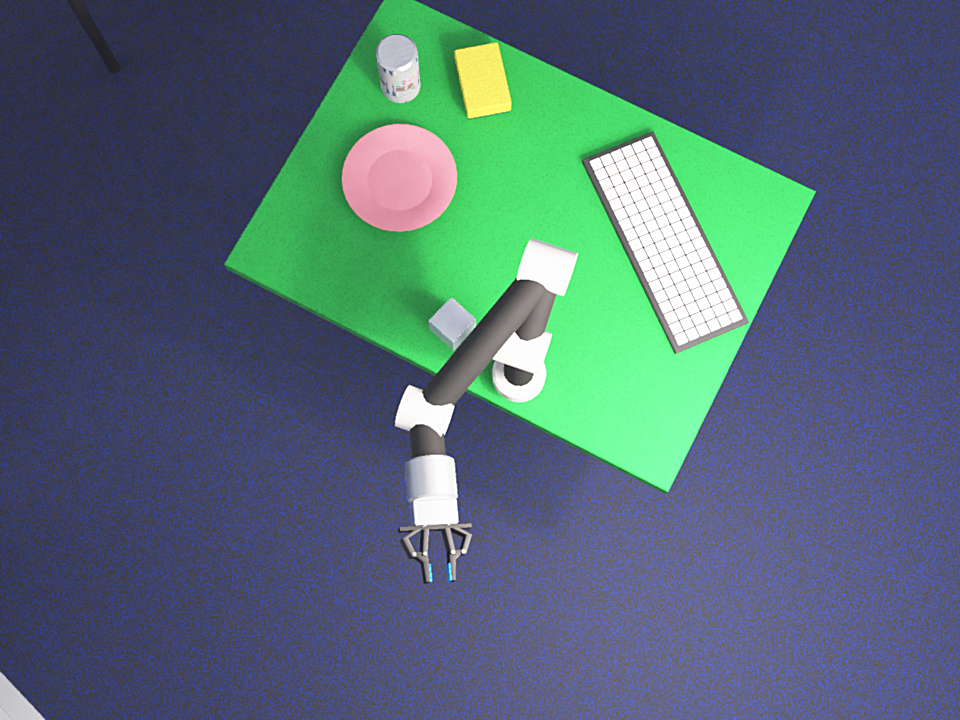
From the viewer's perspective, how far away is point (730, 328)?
6.686ft

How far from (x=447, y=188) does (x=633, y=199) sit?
304mm

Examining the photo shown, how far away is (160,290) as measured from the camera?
282.2 centimetres

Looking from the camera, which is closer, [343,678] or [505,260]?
[505,260]

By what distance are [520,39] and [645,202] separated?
1026 mm

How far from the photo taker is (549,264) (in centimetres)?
176.5

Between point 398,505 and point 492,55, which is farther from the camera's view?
point 398,505

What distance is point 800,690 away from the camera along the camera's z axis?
2.613 meters

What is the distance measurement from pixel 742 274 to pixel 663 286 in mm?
135

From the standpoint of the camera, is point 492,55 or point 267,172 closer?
point 492,55

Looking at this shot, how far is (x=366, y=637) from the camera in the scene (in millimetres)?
2639

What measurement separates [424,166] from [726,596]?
1.148m

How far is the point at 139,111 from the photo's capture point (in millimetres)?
2927

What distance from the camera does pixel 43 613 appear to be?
8.693ft

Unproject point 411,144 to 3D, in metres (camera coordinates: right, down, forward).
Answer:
(-0.113, -0.357, 2.121)

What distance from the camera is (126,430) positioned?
2745mm

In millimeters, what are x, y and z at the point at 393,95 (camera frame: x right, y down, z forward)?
(-143, -438, 2120)

